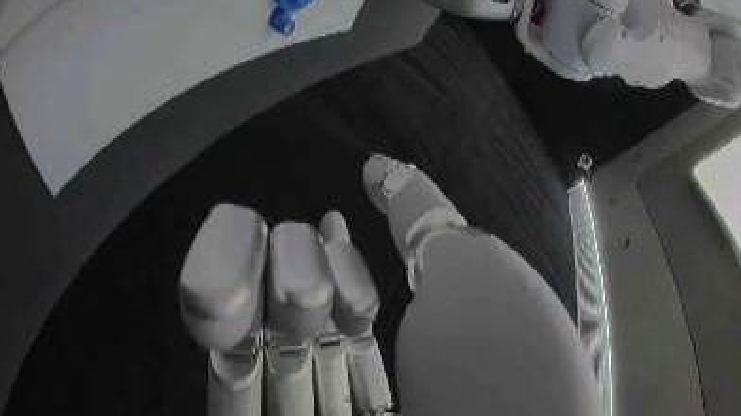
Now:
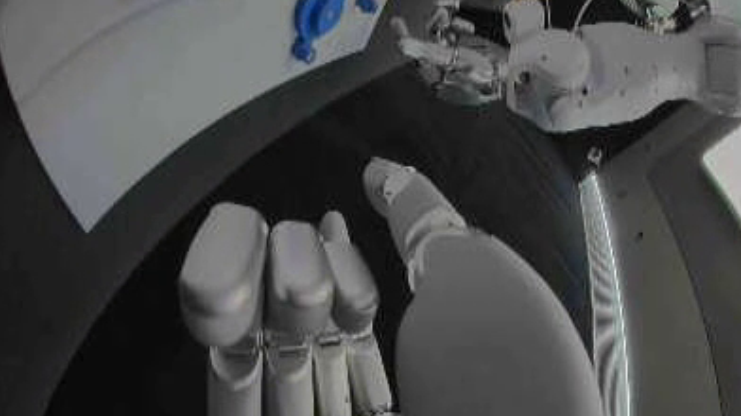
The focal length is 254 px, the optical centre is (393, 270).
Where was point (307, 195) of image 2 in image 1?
[292, 181]
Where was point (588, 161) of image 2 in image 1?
[578, 168]
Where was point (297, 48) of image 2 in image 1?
[276, 19]
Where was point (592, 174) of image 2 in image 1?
[581, 181]
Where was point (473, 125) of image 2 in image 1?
[464, 123]
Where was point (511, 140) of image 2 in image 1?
[502, 141]
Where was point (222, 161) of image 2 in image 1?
[196, 133]
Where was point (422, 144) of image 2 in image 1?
[411, 137]
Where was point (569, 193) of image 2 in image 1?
[558, 198]
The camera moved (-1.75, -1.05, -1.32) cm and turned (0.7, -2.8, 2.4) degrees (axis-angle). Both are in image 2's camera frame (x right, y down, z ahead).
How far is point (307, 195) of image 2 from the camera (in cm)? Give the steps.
In image 1: (292, 181)
Lens distortion: too large to triangulate
Depth: about 73.0 cm
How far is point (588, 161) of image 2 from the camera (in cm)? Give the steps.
In image 1: (578, 168)
Lens distortion: too large to triangulate
Depth: about 208.0 cm
